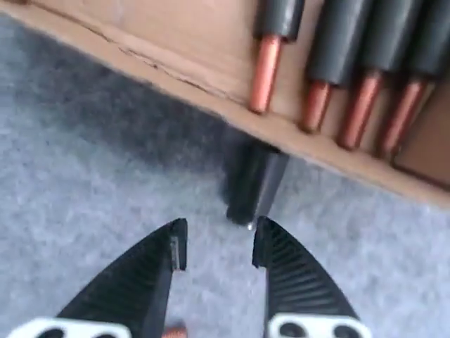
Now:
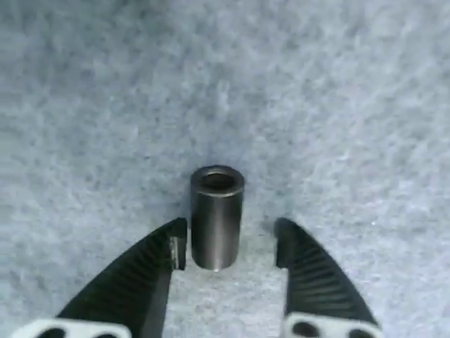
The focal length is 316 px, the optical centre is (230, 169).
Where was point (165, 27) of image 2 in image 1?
[352, 236]
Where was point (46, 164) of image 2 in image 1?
[239, 304]
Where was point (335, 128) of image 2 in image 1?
[439, 302]
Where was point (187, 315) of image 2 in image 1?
out of view
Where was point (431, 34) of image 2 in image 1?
out of view
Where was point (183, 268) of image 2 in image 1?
on the gripper
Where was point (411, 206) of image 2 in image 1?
out of view
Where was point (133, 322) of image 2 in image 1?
on the gripper
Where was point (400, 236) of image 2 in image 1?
out of view
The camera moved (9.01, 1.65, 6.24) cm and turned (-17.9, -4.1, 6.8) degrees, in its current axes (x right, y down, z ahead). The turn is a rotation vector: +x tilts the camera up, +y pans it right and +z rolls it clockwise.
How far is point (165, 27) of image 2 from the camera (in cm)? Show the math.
In image 1: (352, 236)
Lens distortion: small
With the camera's turn undone = (352, 236) rotated by (17.9, 4.1, -6.8) degrees = (379, 120)
Disparity in x = 379 - 165 = 214 px
Pixels from centre = 379 - 230 = 149 px
Depth = (focal length × move right - pixels from centre × move ahead) / disparity = (316 × 9.01 - 149 × 6.24) / 214 = (2847.16 - 929.76) / 214 = 1917.4 / 214 = 9.0 cm
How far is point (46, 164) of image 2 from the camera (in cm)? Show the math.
In image 1: (239, 304)
Lens distortion: small
With the camera's turn undone = (239, 304) rotated by (17.9, 4.1, -6.8) degrees = (270, 195)
Disparity in x = 270 - 46 = 224 px
Pixels from centre = 270 - 230 = 40 px
Depth = (focal length × move right - pixels from centre × move ahead) / disparity = (316 × 9.01 - 40 × 6.24) / 224 = (2847.16 - 249.6) / 224 = 2597.56 / 224 = 11.6 cm
